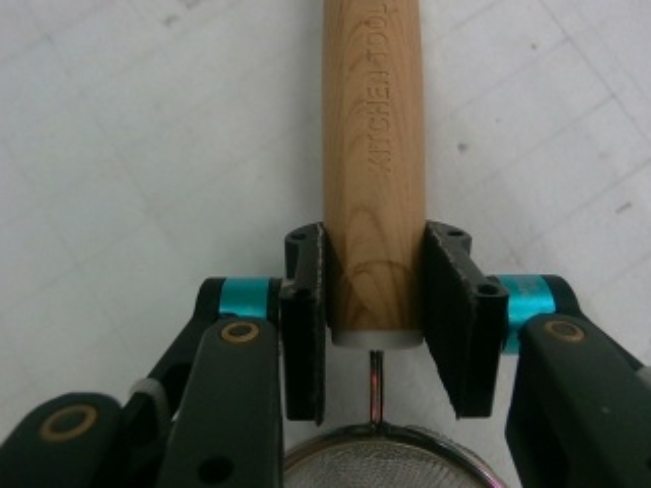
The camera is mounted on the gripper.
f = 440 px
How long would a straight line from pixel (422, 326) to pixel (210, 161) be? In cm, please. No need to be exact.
about 7 cm

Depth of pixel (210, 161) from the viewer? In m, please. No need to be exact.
about 0.12 m

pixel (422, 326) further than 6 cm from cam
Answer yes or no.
yes

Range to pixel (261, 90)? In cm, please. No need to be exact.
about 12 cm

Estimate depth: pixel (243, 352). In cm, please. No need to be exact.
about 6 cm

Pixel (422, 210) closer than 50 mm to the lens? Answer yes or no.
no

